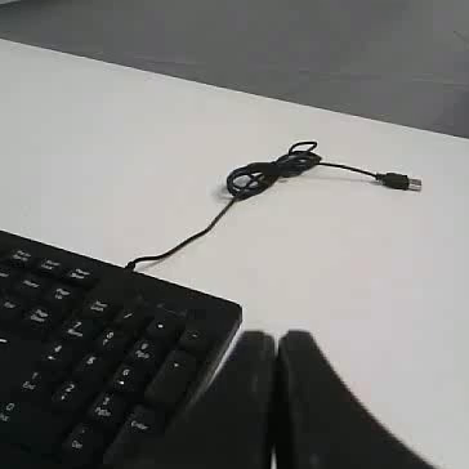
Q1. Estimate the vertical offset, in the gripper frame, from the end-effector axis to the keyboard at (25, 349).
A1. It's 4 in down in the gripper's frame.

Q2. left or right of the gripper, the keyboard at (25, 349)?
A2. Looks like left.

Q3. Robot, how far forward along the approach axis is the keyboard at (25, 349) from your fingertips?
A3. Around 7 in forward.

